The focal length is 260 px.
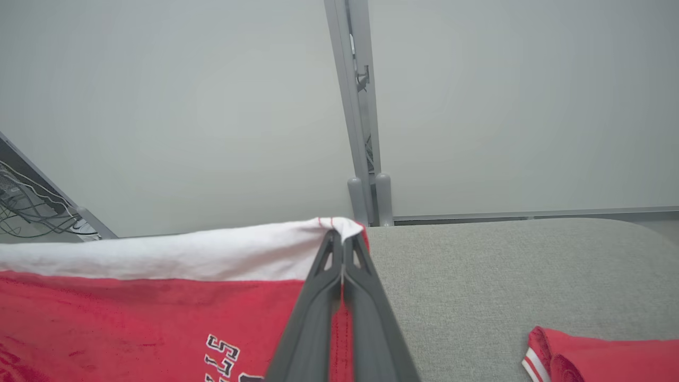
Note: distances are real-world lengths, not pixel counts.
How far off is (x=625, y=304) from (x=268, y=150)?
0.671m

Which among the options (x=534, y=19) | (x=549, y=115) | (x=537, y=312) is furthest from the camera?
(x=549, y=115)

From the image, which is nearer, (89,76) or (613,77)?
(613,77)

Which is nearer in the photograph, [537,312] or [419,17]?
[537,312]

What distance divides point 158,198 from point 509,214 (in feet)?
3.519

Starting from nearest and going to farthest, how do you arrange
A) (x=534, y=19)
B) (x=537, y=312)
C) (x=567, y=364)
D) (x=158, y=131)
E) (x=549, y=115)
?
(x=567, y=364) → (x=537, y=312) → (x=534, y=19) → (x=549, y=115) → (x=158, y=131)

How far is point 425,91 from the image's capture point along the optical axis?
538mm

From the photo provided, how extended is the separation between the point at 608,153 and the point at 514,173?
7.51 inches

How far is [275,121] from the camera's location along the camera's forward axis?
2.024 feet

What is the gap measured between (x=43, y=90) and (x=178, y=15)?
0.457 m

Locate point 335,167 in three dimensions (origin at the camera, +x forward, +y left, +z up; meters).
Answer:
(0.691, 0.008, 0.061)

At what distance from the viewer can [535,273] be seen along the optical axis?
29.9cm

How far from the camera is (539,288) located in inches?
11.16

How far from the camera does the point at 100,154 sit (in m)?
0.749

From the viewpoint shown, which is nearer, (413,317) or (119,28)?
(413,317)

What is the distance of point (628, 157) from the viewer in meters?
0.567

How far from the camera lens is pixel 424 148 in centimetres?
63.0

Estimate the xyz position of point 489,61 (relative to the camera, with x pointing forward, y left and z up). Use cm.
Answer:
(48.1, -28.0, 23.9)

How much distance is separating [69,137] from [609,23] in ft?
4.104

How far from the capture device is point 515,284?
0.291 metres

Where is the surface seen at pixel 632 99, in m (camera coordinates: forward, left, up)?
(0.483, -0.570, 0.178)

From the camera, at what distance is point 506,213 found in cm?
73.3

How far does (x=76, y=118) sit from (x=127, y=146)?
5.22 inches
